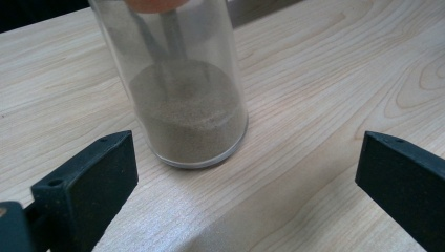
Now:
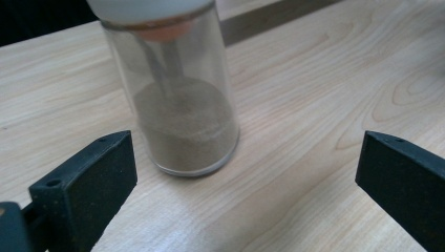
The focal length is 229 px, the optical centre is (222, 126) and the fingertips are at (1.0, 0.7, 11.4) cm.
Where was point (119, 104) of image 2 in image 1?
[119, 90]
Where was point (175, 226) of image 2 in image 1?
[177, 222]
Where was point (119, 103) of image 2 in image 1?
[119, 89]
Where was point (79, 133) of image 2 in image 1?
[77, 122]
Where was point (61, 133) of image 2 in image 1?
[59, 122]
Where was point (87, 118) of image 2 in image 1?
[87, 105]
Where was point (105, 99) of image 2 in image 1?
[105, 85]
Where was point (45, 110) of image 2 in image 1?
[44, 97]
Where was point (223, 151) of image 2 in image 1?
[229, 141]
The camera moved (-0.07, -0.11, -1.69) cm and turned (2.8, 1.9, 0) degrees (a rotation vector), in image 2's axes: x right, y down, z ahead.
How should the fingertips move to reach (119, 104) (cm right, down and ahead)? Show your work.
In image 1: (119, 90)
Lens distortion: small
With the camera's turn undone = (119, 90) rotated by (-2.8, -1.9, 0) degrees = (110, 101)
Shift in x = 110 - 119 = -9 px, too small to triangulate
Estimated depth: about 25.3 cm
Right of the camera = (x - centre x) * depth / focal length = (119 - 222) * 25.3 / 229 = -11.4 cm
Down from the camera = (y - centre y) * depth / focal length = (104 - 126) * 25.3 / 229 = -2.4 cm
Offset = (right, down, depth) - fingertips = (-11.4, -2.4, 25.3) - (1.0, 0.7, 11.4) = (-12.4, -3.1, 13.9) cm
Would closing now pinch that exact spot? no
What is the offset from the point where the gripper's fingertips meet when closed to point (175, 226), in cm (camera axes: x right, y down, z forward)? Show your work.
In image 1: (177, 222)
Lens distortion: small
With the camera's turn undone = (177, 222) rotated by (-2.8, -1.9, 0) degrees = (168, 236)
Shift in y = 236 - 226 = 10 px
Pixels from centre = 236 - 126 = 110 px
Depth = (focal length * move down - pixels from centre * move ahead) / shift = (229 * (-0.11) - 110 * (-1.69)) / 10 = (-25.19 - (-185.9)) / 10 = 160.71 / 10 = 16.1 cm
Right of the camera = (x - centre x) * depth / focal length = (175 - 222) * 16.1 / 229 = -3.3 cm
Down from the camera = (y - centre y) * depth / focal length = (226 - 126) * 16.1 / 229 = 7.0 cm
Offset = (right, down, depth) - fingertips = (-3.3, 7.0, 16.1) - (1.0, 0.7, 11.4) = (-4.3, 6.3, 4.7) cm
Would closing now pinch that exact spot? no
